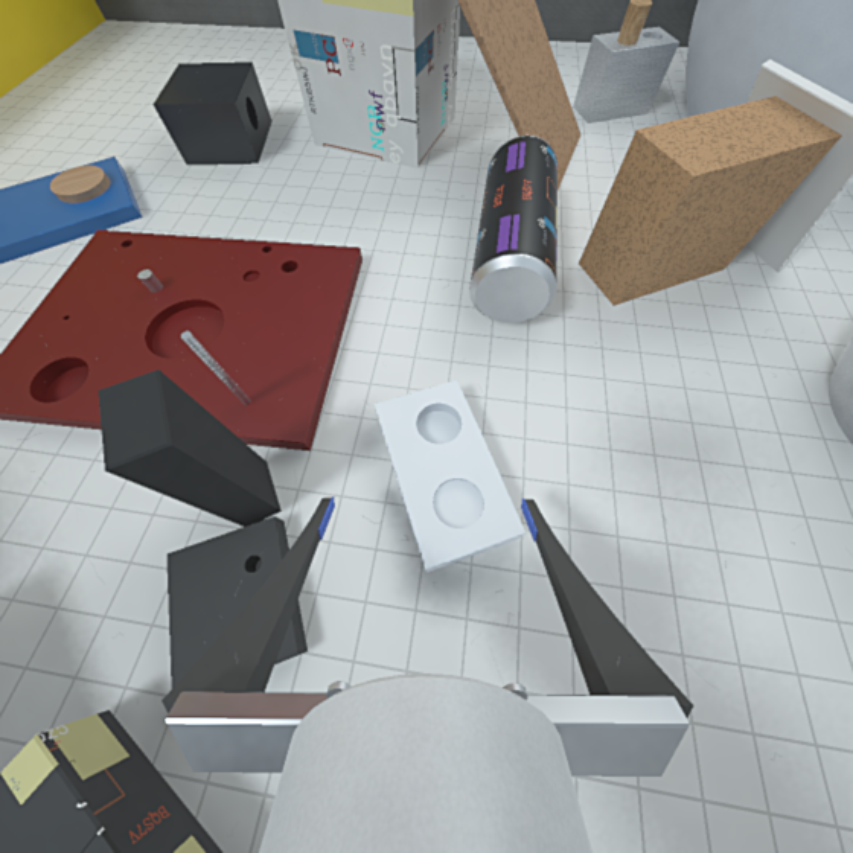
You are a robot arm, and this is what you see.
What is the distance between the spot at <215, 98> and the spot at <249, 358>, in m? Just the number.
0.252

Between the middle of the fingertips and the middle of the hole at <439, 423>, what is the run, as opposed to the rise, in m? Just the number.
0.048

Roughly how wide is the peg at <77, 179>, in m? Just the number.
0.041

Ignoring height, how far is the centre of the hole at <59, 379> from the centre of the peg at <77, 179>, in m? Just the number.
0.205

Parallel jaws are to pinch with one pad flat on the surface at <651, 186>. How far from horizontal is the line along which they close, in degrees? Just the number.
0

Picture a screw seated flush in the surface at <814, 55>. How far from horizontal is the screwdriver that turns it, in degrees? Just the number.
7

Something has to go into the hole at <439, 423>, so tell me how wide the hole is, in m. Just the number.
0.025

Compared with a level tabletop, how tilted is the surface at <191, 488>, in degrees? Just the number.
90

